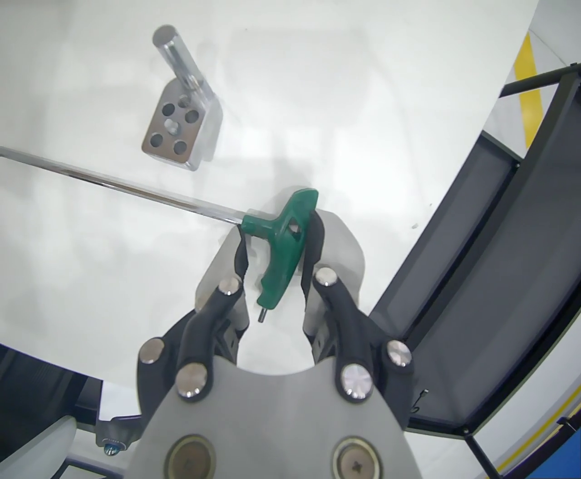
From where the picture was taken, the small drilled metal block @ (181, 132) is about 3.6 in away.
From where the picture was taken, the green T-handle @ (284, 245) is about 4.6 in away.
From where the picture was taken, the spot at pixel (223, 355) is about 2.7 in away.
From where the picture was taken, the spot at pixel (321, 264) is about 3.7 in away.
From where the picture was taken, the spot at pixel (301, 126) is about 4.3 in away.
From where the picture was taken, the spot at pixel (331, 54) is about 3.9 in away.
